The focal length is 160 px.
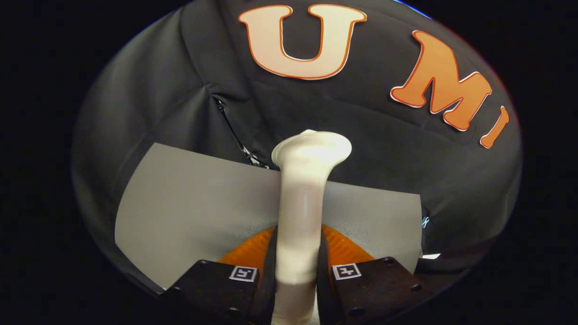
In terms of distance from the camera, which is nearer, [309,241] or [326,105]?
[309,241]

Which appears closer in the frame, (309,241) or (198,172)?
(309,241)

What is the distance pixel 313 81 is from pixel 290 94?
0.100 meters

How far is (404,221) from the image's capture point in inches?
6.23

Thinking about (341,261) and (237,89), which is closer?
(341,261)

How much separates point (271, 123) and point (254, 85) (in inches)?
8.91

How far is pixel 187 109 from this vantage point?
47.1 centimetres

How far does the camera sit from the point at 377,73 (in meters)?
0.302

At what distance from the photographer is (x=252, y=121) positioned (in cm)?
69.9

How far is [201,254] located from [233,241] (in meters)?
0.056

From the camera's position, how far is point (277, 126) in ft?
2.212

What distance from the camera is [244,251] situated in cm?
9.4

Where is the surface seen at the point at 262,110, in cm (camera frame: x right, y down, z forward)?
(-11.0, -24.7, 60.9)

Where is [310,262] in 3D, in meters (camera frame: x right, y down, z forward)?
(0.014, 0.081, 0.088)

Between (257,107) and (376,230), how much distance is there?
2.017 ft

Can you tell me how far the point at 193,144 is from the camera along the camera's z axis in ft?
1.937

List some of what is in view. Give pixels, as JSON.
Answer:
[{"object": "white garment steamer", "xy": [303, 198]}]

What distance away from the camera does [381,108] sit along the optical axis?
395 millimetres
